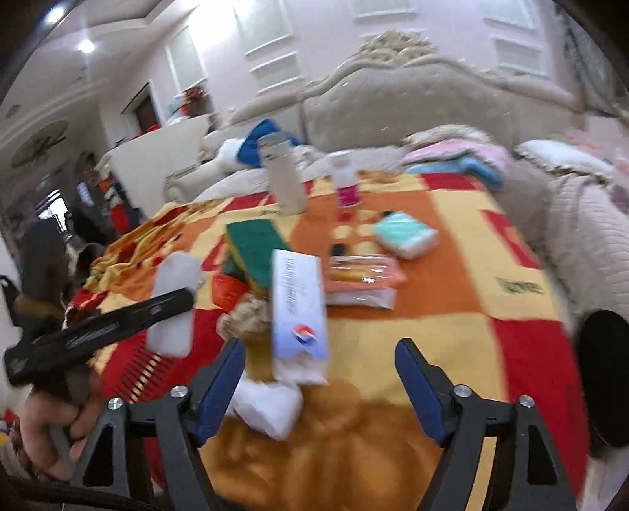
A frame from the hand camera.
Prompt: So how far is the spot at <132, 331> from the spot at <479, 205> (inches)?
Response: ~19.8 in.

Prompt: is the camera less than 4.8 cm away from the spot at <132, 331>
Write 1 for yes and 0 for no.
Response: 0

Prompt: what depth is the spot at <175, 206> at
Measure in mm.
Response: ~756 mm.

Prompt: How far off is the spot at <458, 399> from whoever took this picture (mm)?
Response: ~66 mm.

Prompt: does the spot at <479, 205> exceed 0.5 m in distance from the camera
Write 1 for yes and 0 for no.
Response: 0

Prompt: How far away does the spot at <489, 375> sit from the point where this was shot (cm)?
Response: ~14.5 cm.

